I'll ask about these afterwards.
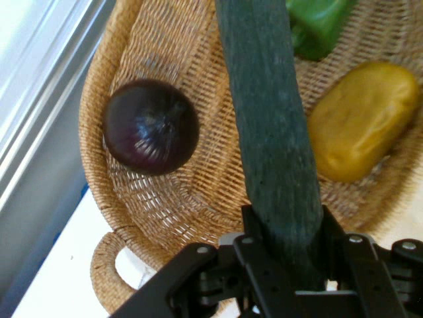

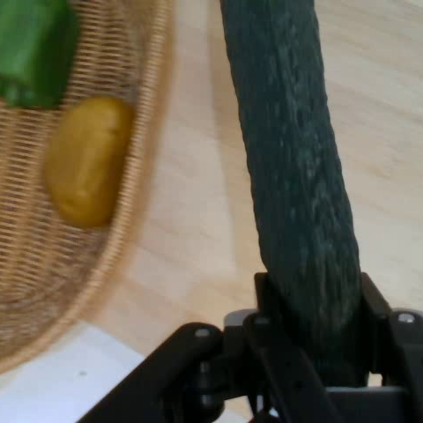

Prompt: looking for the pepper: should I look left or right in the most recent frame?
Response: left

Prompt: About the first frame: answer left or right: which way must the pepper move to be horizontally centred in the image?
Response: left

